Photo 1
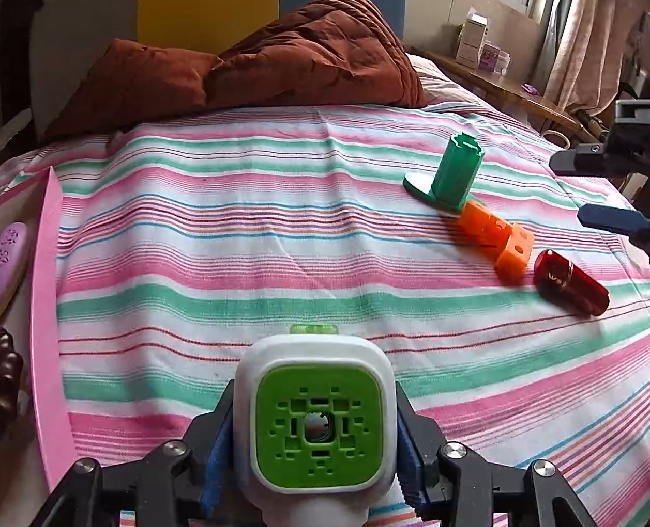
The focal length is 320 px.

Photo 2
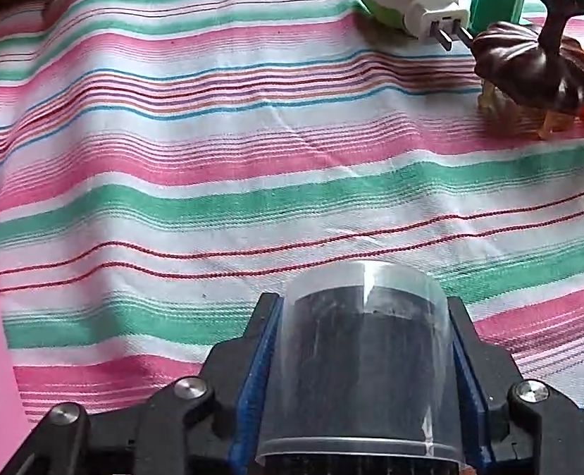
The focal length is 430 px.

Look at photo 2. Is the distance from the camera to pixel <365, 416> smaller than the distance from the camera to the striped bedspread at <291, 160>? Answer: Yep.
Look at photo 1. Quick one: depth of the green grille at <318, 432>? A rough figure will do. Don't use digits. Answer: Eight centimetres.
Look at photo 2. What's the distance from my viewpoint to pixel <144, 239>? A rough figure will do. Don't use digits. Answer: Fourteen centimetres.
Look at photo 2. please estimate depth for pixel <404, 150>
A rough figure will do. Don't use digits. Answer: Sixteen centimetres.
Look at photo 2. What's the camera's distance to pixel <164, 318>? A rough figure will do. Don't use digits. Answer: Thirteen centimetres.
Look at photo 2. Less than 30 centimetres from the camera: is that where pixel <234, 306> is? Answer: Yep.
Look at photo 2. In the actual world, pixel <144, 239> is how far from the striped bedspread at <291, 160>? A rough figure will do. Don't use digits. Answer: Six centimetres.
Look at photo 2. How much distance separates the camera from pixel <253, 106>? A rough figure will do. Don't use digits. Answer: Eighteen centimetres.
